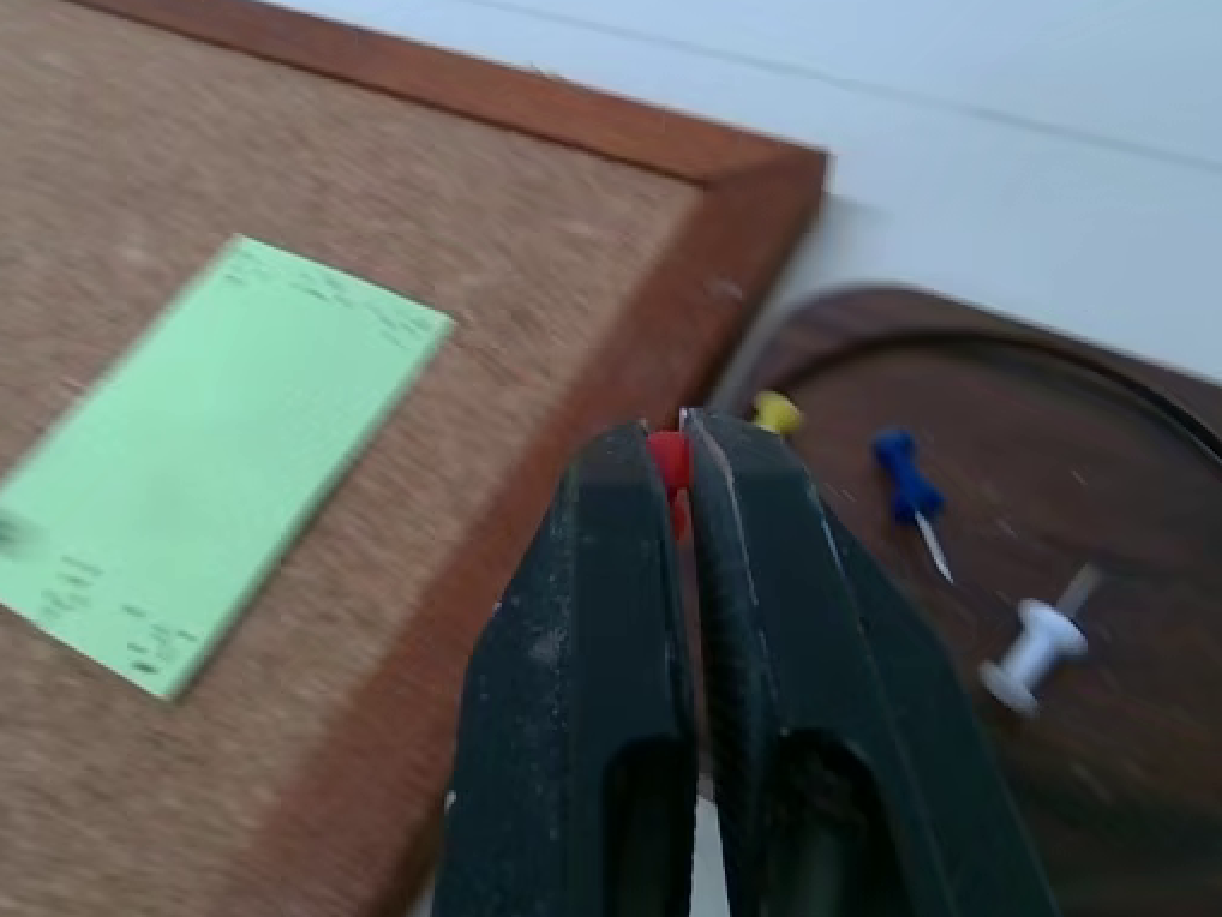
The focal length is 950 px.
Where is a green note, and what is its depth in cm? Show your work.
Position in the image: (142, 522)
Opposite edges: (54, 634), (326, 268)
Apparent size = √((326 − 54)² + (634 − 268)²) = 456 px
Physical size ≈ 7.7 cm
Distance = focal length × physical size / apparent size = 950 × 7.7 / 456 = 16.0 cm
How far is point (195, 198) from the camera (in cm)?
20.0
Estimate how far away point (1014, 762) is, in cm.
11.9
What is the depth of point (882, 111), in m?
0.215
